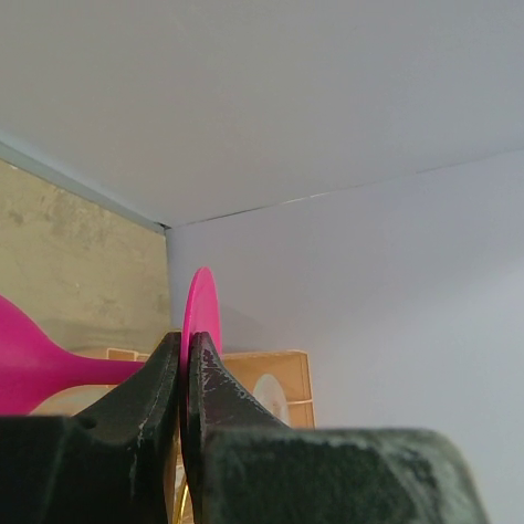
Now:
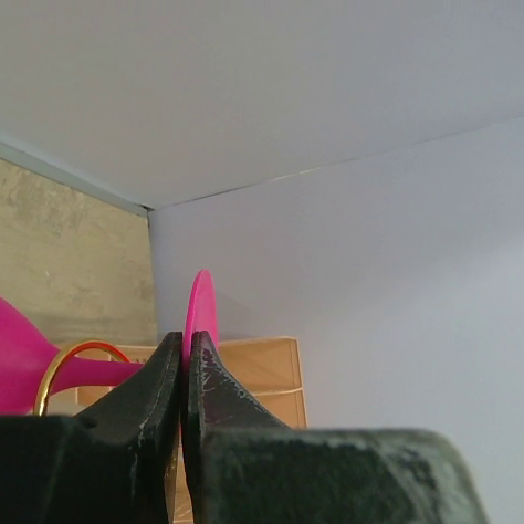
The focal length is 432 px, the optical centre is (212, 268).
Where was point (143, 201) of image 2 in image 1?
[160, 220]
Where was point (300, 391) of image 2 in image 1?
[310, 403]
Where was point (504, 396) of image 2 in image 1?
[504, 411]
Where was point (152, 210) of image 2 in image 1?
[169, 228]
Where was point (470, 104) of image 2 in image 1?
[471, 138]
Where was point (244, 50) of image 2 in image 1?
[269, 88]
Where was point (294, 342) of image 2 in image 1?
[304, 355]
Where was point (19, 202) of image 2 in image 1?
[55, 218]
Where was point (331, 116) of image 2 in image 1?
[342, 146]
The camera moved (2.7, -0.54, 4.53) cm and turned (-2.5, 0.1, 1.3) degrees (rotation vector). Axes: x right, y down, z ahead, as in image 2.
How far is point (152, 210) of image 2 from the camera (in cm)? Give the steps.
Match in image 1: (169, 228)
Lens distortion: small
With the camera's turn undone = (169, 228) rotated by (2.5, -0.1, -1.3) degrees = (167, 210)
Shift in x = 167 - 152 = 15 px
Pixels from centre = 167 - 212 = -45 px
Depth = (focal length * move right - pixels from centre * move ahead) / shift = (432 * 2.7 - (-45) * 4.53) / 15 = (1166.4 - (-203.85)) / 15 = 1370.25 / 15 = 91.3 cm
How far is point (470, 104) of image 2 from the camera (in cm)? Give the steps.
Match in image 1: (471, 138)
Lens distortion: small
With the camera's turn undone = (471, 138) rotated by (2.5, -0.1, -1.3) degrees = (470, 111)
Shift in y = 111 - 104 = 7 px, too small to triangulate
Estimated depth ~ 62.3 cm
